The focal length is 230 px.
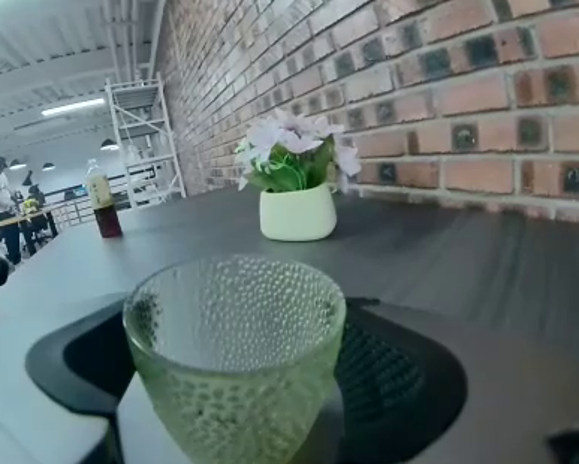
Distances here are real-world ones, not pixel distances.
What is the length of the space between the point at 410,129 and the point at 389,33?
0.586ft

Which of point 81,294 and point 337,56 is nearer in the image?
point 81,294

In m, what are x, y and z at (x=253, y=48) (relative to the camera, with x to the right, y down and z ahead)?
(-0.093, -0.607, 0.595)

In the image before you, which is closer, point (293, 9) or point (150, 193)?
point (293, 9)

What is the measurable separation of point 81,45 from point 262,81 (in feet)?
11.600

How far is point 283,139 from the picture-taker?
27.8cm

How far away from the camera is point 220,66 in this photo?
0.801m

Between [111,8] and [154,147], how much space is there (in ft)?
7.305

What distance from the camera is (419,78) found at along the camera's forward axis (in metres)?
0.319

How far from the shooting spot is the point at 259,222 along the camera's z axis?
47.2 cm

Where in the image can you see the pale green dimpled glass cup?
(235,362)

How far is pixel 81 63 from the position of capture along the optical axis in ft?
5.912

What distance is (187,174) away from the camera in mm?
2030

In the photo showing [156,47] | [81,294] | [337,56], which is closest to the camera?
[81,294]

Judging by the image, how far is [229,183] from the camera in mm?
1169

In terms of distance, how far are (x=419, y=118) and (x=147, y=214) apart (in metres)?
0.810

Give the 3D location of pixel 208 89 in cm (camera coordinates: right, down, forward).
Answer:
(-40.5, -75.4, 98.4)

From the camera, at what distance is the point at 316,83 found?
1.593 feet
